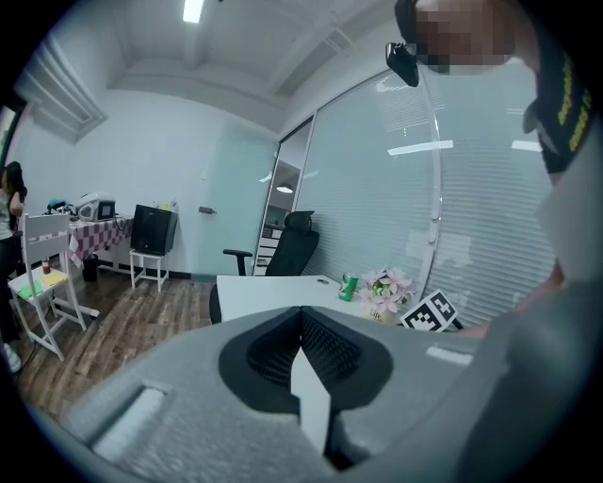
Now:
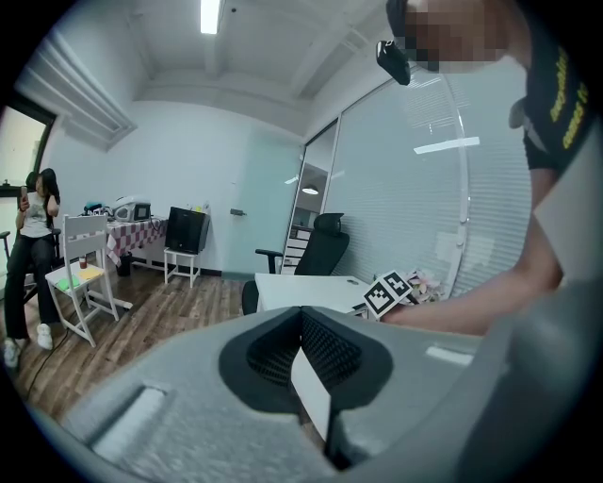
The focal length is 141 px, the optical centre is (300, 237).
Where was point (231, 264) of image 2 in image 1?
[200, 266]
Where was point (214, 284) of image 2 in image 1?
[183, 287]
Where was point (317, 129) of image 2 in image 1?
[292, 127]
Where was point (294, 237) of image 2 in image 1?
[268, 236]
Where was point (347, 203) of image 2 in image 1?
[319, 201]
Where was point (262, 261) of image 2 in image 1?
[230, 262]
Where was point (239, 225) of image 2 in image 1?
[209, 224]
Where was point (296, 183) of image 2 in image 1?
[269, 181]
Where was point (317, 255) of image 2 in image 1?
[288, 254]
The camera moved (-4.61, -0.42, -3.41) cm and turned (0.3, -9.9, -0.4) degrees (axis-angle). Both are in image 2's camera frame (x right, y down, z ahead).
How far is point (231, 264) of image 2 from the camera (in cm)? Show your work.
In image 1: (200, 266)
Lens distortion: too large to triangulate
Depth by eye ≈ 201.0 cm
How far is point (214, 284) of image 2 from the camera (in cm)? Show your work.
In image 1: (183, 287)
Lens distortion: too large to triangulate
Depth by eye ≈ 174.0 cm
